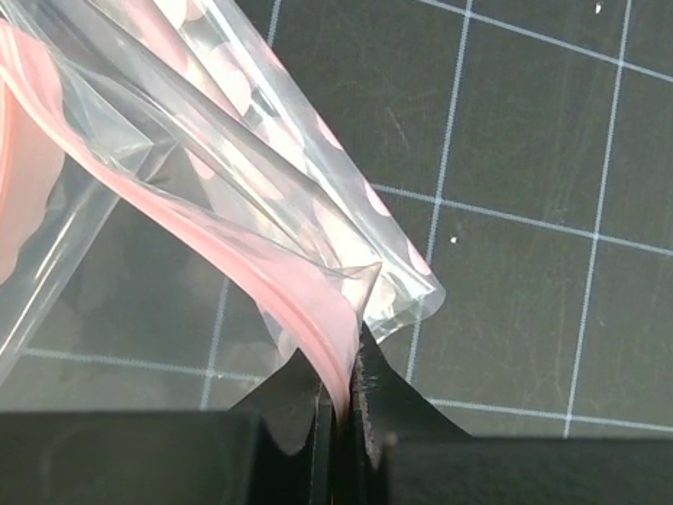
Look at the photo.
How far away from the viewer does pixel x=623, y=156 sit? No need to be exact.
The z-distance from the camera to pixel x=623, y=156 is 0.34 meters.
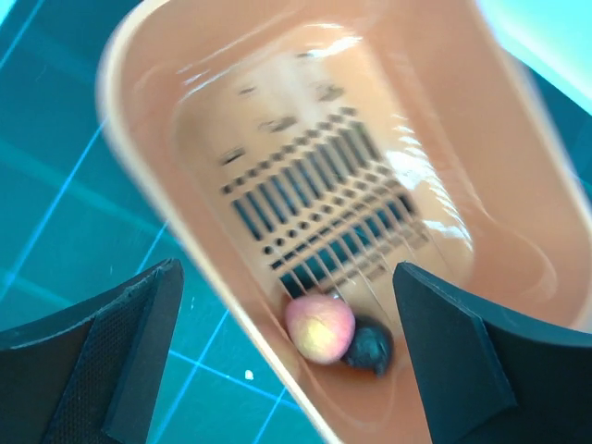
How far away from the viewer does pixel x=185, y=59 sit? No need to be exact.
The z-distance from the camera to pixel x=185, y=59 is 0.31 meters.
